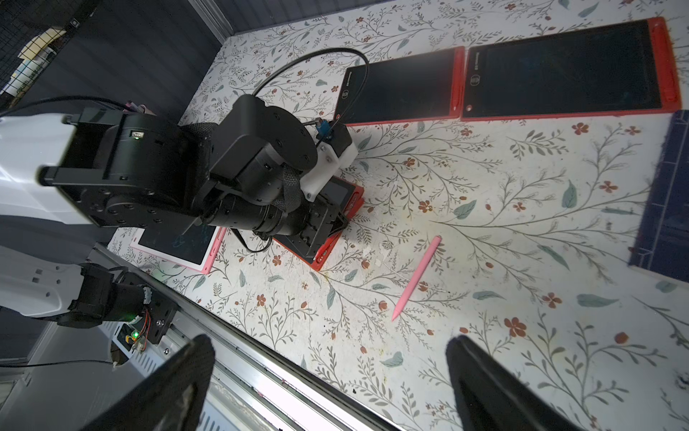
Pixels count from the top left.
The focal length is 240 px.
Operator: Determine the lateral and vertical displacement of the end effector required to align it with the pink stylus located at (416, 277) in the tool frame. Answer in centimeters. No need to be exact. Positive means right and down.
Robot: [11, 12]
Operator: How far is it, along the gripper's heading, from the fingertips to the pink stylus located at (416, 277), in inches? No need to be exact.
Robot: 7
